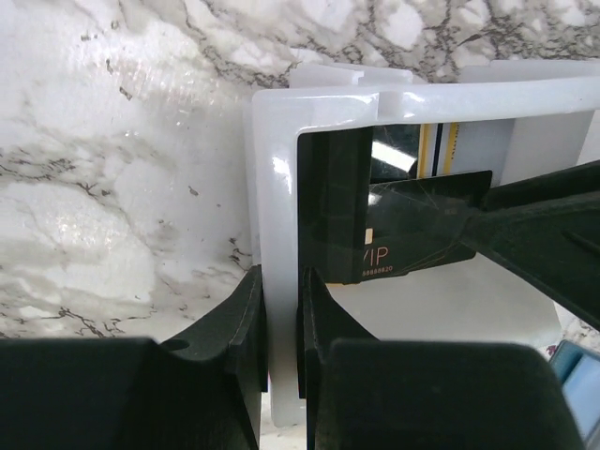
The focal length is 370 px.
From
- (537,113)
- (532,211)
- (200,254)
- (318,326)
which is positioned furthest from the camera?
(200,254)

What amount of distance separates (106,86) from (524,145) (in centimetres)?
20.9

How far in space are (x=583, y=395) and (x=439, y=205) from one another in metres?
0.242

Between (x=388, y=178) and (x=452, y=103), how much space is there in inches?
3.10

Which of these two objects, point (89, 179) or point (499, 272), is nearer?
point (89, 179)

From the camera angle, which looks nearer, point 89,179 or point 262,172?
point 262,172

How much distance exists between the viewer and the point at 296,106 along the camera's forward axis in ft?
0.294

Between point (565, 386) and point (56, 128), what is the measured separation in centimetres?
38.3

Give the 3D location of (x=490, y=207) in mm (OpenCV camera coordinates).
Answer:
(99, -12, 192)

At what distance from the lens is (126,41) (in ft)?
0.535

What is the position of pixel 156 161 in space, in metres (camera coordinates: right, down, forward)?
(-0.072, -0.033, 0.179)

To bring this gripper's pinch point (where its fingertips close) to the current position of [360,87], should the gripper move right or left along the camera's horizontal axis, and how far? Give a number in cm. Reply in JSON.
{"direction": "right", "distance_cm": 2.2}

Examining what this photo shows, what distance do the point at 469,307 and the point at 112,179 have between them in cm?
18.8

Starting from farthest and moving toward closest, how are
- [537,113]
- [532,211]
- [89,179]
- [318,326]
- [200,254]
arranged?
[200,254]
[89,179]
[532,211]
[537,113]
[318,326]

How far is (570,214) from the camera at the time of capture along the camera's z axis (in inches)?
5.04

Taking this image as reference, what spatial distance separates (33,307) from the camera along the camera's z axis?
0.181m

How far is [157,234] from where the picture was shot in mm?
188

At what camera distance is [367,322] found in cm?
18.3

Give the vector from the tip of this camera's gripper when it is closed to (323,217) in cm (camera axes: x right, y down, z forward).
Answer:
(1.7, -2.5, 2.5)

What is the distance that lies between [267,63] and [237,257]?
0.333 feet

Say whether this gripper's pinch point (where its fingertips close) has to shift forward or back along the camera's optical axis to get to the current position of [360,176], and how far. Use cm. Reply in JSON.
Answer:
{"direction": "forward", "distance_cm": 2.0}

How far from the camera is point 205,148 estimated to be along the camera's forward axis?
18.3cm

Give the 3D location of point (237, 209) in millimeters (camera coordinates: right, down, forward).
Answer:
(-35, -11, 196)

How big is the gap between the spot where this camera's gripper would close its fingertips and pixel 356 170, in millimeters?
58

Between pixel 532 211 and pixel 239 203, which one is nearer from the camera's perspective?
pixel 532 211

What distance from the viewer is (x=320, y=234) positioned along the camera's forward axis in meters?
0.178

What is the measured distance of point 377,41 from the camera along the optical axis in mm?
192
